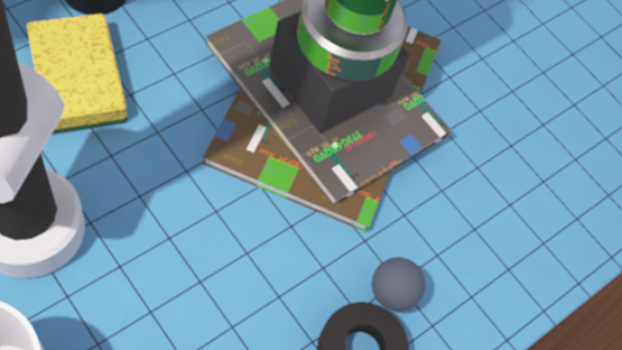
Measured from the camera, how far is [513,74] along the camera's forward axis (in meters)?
0.765

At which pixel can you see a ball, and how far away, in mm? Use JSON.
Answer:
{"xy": [398, 284], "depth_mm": 591}

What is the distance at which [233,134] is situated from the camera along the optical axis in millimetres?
666

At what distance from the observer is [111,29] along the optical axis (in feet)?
2.340

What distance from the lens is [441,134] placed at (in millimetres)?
687

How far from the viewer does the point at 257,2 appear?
0.756 meters

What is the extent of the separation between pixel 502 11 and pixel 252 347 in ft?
1.448

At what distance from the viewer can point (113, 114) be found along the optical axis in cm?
65.2

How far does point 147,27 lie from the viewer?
721mm

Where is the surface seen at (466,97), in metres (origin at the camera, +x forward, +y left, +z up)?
(0.742, -0.149, 0.075)

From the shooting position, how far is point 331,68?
1.989 ft

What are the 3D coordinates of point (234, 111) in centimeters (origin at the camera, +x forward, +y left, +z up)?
(67.8, 6.6, 5.5)

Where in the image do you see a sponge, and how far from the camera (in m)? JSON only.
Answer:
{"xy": [80, 70], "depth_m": 0.658}

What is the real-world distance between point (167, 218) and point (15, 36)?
22.3 centimetres
